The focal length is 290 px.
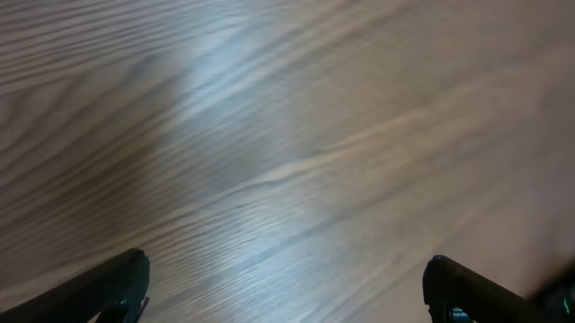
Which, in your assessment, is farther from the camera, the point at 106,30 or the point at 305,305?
the point at 305,305

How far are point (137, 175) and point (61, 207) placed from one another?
2.22 inches

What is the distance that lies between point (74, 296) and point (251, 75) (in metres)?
0.201

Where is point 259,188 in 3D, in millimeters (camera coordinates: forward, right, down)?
(262, -26, 24)

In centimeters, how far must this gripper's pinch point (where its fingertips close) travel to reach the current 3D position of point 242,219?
17.3

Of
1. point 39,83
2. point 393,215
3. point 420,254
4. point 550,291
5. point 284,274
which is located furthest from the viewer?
point 550,291

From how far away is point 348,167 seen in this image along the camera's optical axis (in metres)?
0.289

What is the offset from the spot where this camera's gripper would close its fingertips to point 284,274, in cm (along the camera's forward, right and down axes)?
(19.7, -0.3, 7.9)

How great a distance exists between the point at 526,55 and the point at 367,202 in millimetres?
262

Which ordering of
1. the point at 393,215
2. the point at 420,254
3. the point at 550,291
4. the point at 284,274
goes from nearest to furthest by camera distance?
1. the point at 284,274
2. the point at 393,215
3. the point at 420,254
4. the point at 550,291

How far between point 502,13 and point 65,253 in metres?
0.474

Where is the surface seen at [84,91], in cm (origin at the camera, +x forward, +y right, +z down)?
(20.1, -14.2, -4.9)

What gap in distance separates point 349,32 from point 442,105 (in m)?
0.136

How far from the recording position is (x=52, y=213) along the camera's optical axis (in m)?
0.211

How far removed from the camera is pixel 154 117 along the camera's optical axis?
0.722ft

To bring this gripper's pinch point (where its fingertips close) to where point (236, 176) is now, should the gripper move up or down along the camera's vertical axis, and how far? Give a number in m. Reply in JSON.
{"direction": "up", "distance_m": 0.021}

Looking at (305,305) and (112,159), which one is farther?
(305,305)

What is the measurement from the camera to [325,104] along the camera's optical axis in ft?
0.873

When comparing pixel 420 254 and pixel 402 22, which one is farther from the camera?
pixel 420 254

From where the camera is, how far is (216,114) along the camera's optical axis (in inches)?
9.24

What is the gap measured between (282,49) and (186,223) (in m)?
0.167

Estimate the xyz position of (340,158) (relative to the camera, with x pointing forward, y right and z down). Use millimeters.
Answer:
(284, 50, -4)

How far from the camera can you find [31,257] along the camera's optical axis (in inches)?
8.35

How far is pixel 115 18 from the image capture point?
198mm

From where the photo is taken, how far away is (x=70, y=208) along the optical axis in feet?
0.701

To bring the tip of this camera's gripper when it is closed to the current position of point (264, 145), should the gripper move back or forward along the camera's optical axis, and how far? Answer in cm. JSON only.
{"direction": "forward", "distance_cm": 16.0}

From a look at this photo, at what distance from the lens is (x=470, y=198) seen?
36.2 centimetres
